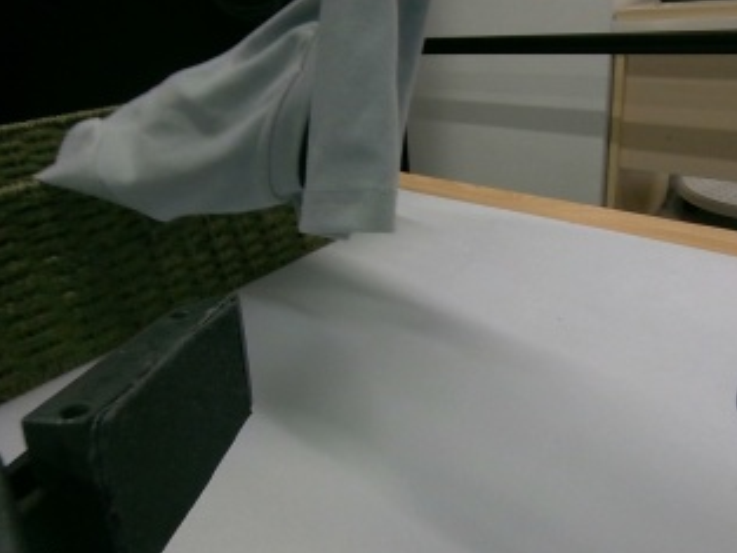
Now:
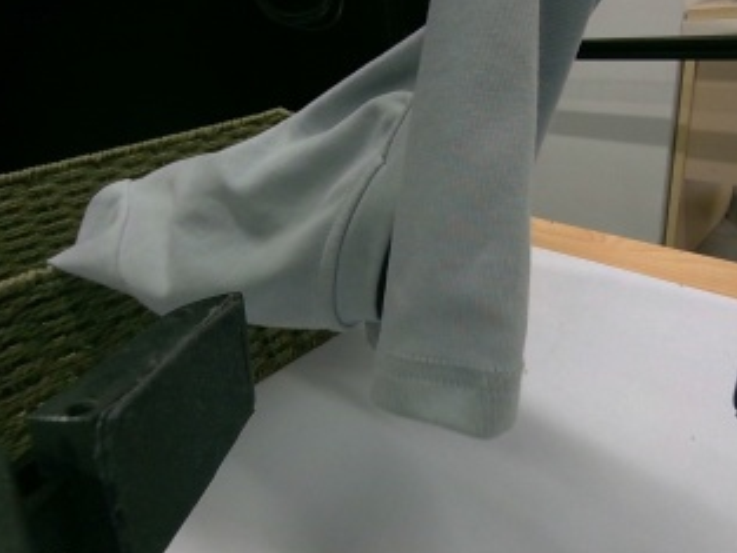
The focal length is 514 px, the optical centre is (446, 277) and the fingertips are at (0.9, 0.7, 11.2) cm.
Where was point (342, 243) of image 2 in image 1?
[273, 130]
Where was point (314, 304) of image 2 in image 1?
[255, 181]
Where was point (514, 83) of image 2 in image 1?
[381, 5]
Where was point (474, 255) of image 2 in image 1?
[358, 115]
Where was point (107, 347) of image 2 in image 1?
[83, 253]
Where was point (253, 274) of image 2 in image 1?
[205, 160]
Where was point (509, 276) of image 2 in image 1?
[381, 127]
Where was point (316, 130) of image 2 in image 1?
[252, 55]
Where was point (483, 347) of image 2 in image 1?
[366, 174]
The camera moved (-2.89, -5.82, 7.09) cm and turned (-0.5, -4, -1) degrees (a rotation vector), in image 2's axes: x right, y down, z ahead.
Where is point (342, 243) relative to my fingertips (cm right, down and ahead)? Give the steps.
In image 1: (273, 130)
Lens distortion: small
Corrected for the turn = (273, 130) rotated by (0.5, 4, 1) degrees = (314, 126)
Parallax in y = 126 - 243 = -117 px
Pixels from centre = 126 - 277 = -151 px
Depth = (focal length * move down - pixels from centre * move ahead) / parallax = (514 * (-5.82) - (-151) * 7.09) / (-117) = (-2991.48 - (-1070.59)) / (-117) = -1920.89 / (-117) = 16.4 cm
Right of the camera = (x - centre x) * depth / focal length = (342 - 446) * 16.4 / 514 = -3.3 cm
Down from the camera = (y - centre y) * depth / focal length = (243 - 277) * 16.4 / 514 = -1.1 cm
Offset = (right, down, depth) - fingertips = (-3.3, -1.1, 16.4) - (0.9, 0.7, 11.2) = (-4.2, -1.8, 5.2) cm
Is that point where the fingertips would close? no
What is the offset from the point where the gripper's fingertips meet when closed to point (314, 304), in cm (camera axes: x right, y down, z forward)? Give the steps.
In image 1: (255, 181)
Lens distortion: small
Corrected for the turn = (255, 181) rotated by (0.5, 4, 1) degrees = (296, 176)
Parallax in y = 176 - 304 = -128 px
Pixels from centre = 176 - 277 = -101 px
Depth = (focal length * move down - pixels from centre * move ahead) / parallax = (514 * (-5.82) - (-101) * 7.09) / (-128) = (-2991.48 - (-716.09)) / (-128) = -2275.39 / (-128) = 17.8 cm
Right of the camera = (x - centre x) * depth / focal length = (314 - 446) * 17.8 / 514 = -4.6 cm
Down from the camera = (y - centre y) * depth / focal length = (304 - 277) * 17.8 / 514 = 0.9 cm
Offset = (right, down, depth) - fingertips = (-4.6, 0.9, 17.8) - (0.9, 0.7, 11.2) = (-5.5, 0.2, 6.6) cm
Is that point where the fingertips would close? no
